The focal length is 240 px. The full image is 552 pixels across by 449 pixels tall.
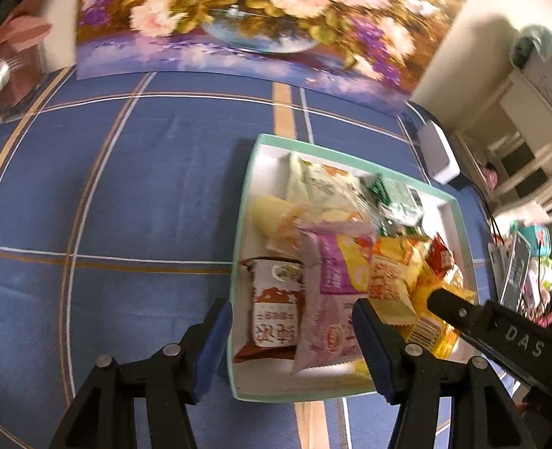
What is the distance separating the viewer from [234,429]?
0.137 metres

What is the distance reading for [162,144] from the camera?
0.235m

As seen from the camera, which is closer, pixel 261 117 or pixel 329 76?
pixel 261 117

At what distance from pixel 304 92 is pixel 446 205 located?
282 mm

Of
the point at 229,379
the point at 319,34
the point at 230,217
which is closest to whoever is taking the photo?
the point at 229,379

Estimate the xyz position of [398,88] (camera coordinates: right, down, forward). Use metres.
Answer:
(0.212, -0.246, 0.339)

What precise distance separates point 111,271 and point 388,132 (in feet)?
1.402

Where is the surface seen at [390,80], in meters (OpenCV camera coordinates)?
(0.191, -0.252, 0.328)

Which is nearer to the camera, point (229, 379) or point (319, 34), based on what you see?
point (229, 379)

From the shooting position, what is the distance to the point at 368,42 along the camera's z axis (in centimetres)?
27.7

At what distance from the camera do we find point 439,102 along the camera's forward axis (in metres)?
0.448

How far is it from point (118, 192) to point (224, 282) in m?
0.139

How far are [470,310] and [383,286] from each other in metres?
0.069

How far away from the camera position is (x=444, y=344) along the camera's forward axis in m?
0.132

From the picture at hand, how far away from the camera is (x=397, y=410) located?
16.7 centimetres

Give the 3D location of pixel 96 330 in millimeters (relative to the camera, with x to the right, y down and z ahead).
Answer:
(-149, 82, 143)

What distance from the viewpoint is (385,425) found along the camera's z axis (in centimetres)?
15.7

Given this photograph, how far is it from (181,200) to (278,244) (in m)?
0.105

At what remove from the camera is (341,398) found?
0.165 metres

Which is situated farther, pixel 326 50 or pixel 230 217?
pixel 326 50

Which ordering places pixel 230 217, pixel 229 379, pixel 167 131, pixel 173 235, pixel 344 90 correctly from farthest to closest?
1. pixel 344 90
2. pixel 167 131
3. pixel 230 217
4. pixel 173 235
5. pixel 229 379

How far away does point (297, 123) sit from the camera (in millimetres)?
300

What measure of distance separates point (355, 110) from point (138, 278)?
0.386 m
